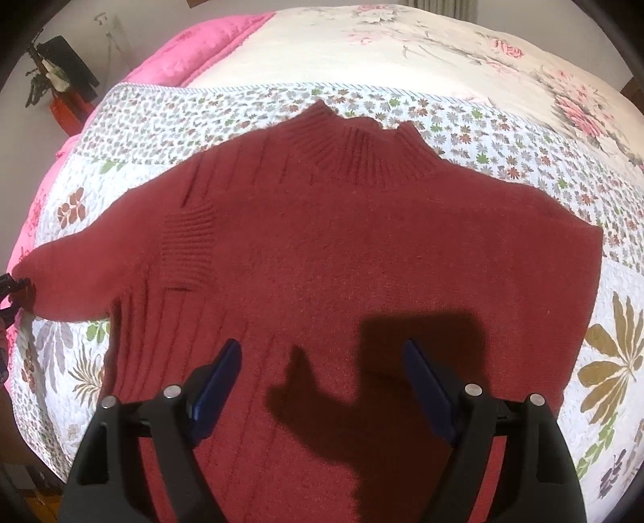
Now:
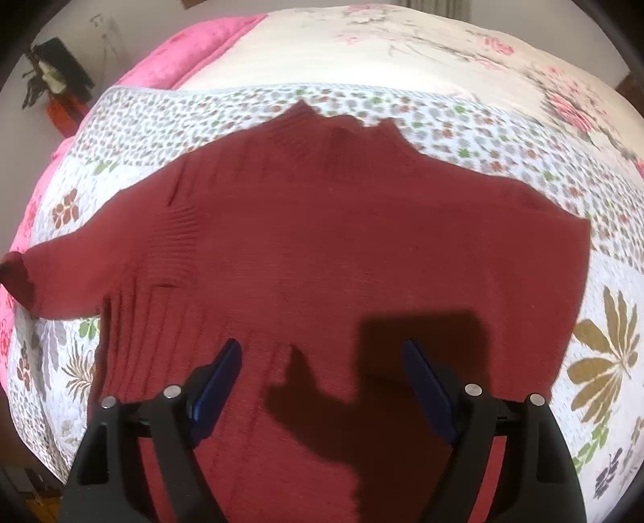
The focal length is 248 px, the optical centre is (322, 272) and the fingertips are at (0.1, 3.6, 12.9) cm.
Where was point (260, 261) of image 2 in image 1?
[281, 265]
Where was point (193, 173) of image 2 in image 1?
[208, 173]
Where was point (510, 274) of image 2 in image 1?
[527, 280]
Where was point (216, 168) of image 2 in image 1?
[233, 168]
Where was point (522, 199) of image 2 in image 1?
[539, 206]
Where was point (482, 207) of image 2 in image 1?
[501, 214]
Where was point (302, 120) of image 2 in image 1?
[322, 120]
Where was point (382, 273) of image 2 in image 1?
[406, 278]
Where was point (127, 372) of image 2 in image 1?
[138, 377]
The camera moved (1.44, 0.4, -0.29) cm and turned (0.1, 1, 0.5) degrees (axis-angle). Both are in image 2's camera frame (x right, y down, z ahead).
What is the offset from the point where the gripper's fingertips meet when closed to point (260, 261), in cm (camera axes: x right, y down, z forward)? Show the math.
Match in image 1: (281, 265)
Lens distortion: too large to triangulate
Depth: about 18.9 cm
Right of the camera = (x - centre x) * depth / focal length = (260 - 322) * 18.9 / 248 = -4.7 cm
Down from the camera = (y - centre y) * depth / focal length = (261 - 272) * 18.9 / 248 = -0.8 cm
From the fingertips = (right, down, depth) - fingertips = (-4.7, -0.8, 18.9) - (0.1, 3.6, 12.9) = (-4.8, -4.4, 6.0) cm
Would closing now pinch that exact spot? no
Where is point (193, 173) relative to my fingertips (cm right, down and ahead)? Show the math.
Match in image 1: (208, 173)
Lens distortion: too large to triangulate
Depth: about 21.6 cm
Right of the camera: about -13.3 cm
Down from the camera: about -10.2 cm
From the fingertips = (right, down, depth) - fingertips = (-13.3, -10.2, 21.6) - (0.1, 3.6, 12.9) = (-13.4, -13.8, 8.7) cm
Would closing now pinch that exact spot? no
